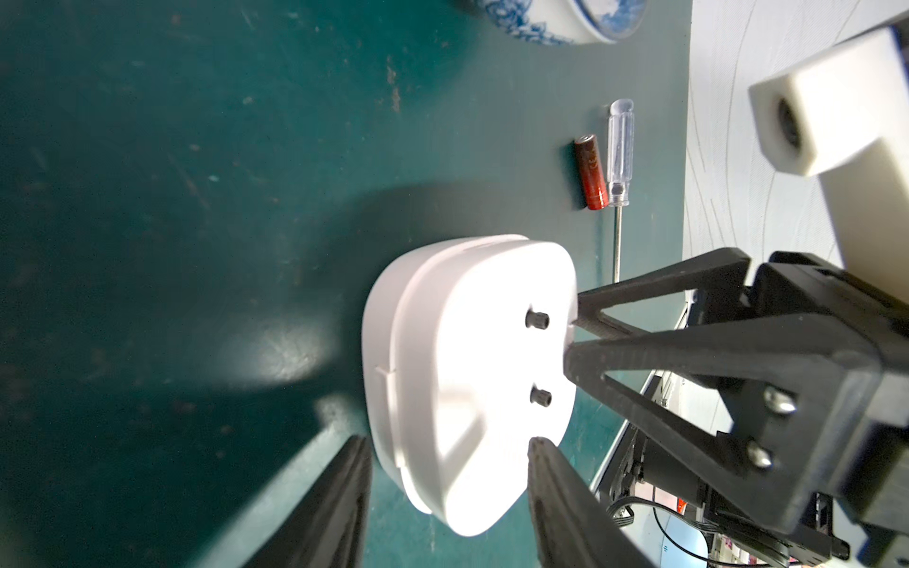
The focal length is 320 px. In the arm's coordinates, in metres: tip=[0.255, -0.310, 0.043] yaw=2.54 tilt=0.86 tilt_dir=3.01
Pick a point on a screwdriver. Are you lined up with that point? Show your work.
Screwdriver: at (620, 143)
Where the gripper would land, going straight down: (450, 455)
Gap right in the image ~ 0.210 m
Gap up in the image ~ 0.126 m
Image right, in the arm's axes = (cos(yaw), sin(yaw)) = (cos(2.54), sin(2.54)) = (-0.824, 0.566)
Image up, in the arm's axes = (-sin(yaw), cos(yaw)) = (-0.566, -0.824)
Move = gap right * image right + gap up * image up = 0.210 * (-0.824, 0.566) + 0.126 * (-0.566, -0.824) = (-0.244, 0.015) m
Goal = tip + move = (0.255, -0.310) + (-0.244, 0.015) = (0.011, -0.295) m
Length of the move = sqrt((-0.244)**2 + 0.015**2) = 0.244 m
Lined up (within 0.02 m)? 0.244 >= 0.02, so no
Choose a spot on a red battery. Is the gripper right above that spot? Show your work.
Red battery: at (585, 145)
Where the gripper would land, going straight down: (450, 455)
Gap right in the image ~ 0.145 m
Gap up in the image ~ 0.113 m
Image right, in the arm's axes = (cos(yaw), sin(yaw)) = (cos(2.54), sin(2.54)) = (-0.824, 0.566)
Image up, in the arm's axes = (-sin(yaw), cos(yaw)) = (-0.566, -0.824)
Move = gap right * image right + gap up * image up = 0.145 * (-0.824, 0.566) + 0.113 * (-0.566, -0.824) = (-0.183, -0.011) m
Goal = tip + move = (0.255, -0.310) + (-0.183, -0.011) = (0.072, -0.321) m
Length of the move = sqrt((-0.183)**2 + (-0.011)**2) = 0.183 m
Lined up (within 0.02 m)? 0.183 >= 0.02, so no
